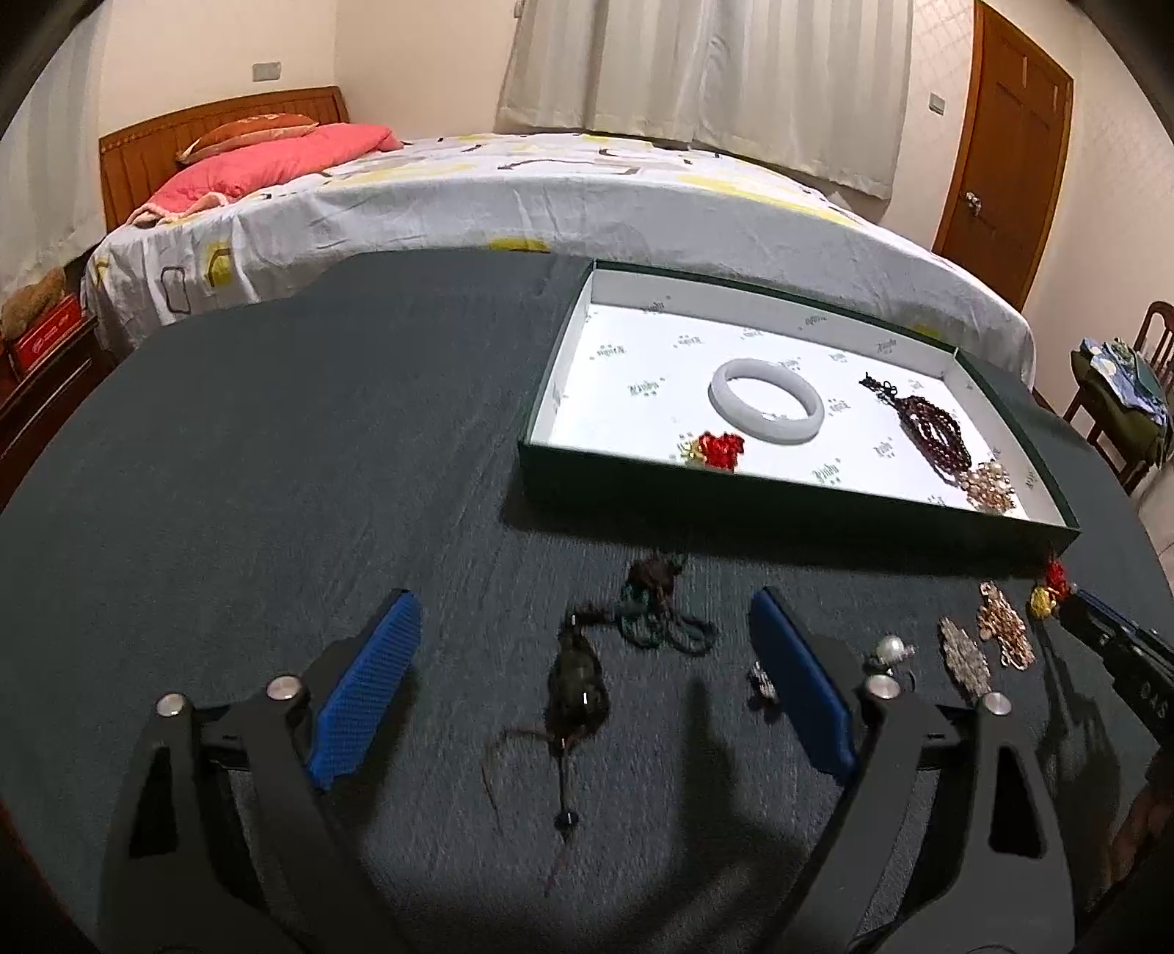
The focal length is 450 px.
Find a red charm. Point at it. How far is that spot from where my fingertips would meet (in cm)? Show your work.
Where the fingertips would meet: at (585, 592), depth ≈ 13.1 cm
Red charm: at (719, 452), depth ≈ 19.6 cm
Forward = object depth − fingertip depth = 19.6 − 13.1 = 6.5 cm
Right of the fingertips ≈ 6.0 cm
Down from the fingertips ≈ -4.5 cm
Distance = √(forward² + right² + down²) = √(6.5² + 6.0² + (-4.5)²) = 9.9 cm
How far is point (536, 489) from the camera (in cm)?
17.0
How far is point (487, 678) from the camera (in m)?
0.130
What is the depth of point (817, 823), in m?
0.095
